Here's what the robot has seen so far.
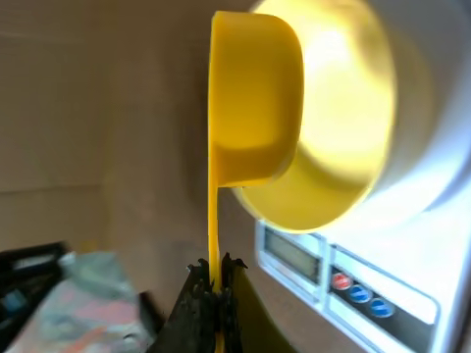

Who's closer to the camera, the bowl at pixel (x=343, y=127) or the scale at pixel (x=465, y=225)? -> The closer one is the scale.
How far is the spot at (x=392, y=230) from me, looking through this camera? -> Roughly 181 mm from the viewpoint.
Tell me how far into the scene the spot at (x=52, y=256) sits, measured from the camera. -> About 356 mm.
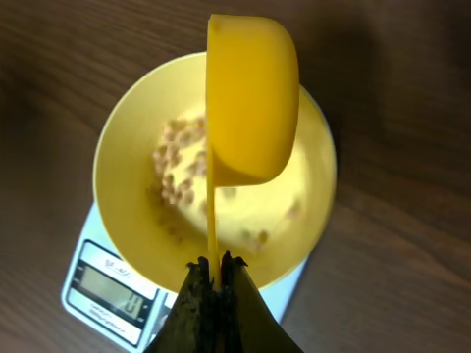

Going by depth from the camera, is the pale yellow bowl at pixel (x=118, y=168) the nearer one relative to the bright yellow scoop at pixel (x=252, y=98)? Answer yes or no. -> no
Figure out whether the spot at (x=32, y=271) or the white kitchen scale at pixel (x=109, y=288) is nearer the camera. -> Pretty sure it's the white kitchen scale at pixel (x=109, y=288).
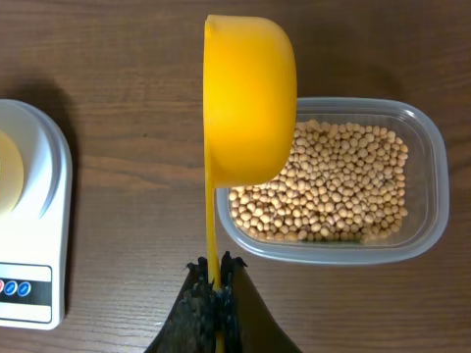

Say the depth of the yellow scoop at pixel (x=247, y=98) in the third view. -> It's roughly 102 mm from the lens.
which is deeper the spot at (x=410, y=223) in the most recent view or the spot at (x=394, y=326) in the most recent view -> The spot at (x=394, y=326) in the most recent view is deeper.
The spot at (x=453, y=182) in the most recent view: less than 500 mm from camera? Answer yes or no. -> yes
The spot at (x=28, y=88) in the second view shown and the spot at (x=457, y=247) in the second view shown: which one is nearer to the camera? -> It's the spot at (x=457, y=247) in the second view shown.
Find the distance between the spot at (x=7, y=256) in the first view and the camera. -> 340 mm from the camera.
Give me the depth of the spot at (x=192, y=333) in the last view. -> It's about 64 mm away.
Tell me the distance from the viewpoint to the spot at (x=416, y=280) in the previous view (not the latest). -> 206 mm.
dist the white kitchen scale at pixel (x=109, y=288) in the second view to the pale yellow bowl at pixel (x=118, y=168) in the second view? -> Best guess: 102 mm.
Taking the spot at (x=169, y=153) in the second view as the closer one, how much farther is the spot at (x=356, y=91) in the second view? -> It's 32 mm farther away.
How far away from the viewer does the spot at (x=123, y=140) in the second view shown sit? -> Maybe 172 mm.
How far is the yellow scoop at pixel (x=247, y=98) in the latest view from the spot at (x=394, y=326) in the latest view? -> About 280 mm.
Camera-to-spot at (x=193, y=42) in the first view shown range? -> It's roughly 407 mm from the lens.
